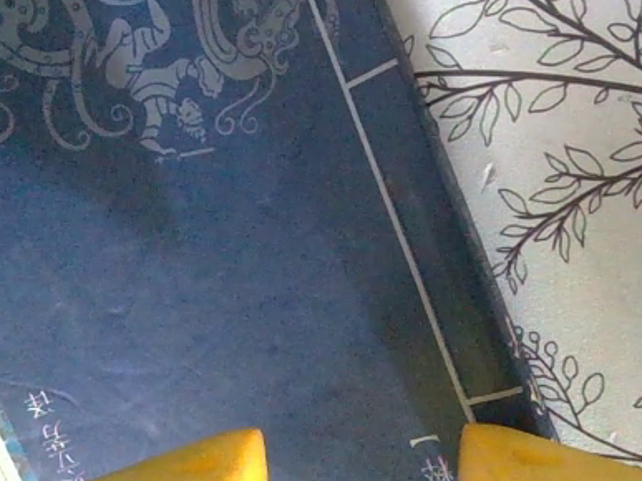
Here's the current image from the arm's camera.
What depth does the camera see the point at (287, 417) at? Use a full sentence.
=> In this image, the depth of the point at (287, 417) is roughly 10.3 cm.
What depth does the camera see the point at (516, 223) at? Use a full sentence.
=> In this image, the depth of the point at (516, 223) is roughly 9.3 cm.
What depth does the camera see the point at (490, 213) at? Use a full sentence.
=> In this image, the depth of the point at (490, 213) is roughly 9.5 cm.
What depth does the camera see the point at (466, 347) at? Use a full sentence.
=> In this image, the depth of the point at (466, 347) is roughly 9.5 cm.
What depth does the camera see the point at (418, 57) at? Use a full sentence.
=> In this image, the depth of the point at (418, 57) is roughly 9.7 cm.
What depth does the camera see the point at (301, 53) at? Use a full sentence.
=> In this image, the depth of the point at (301, 53) is roughly 9.8 cm.
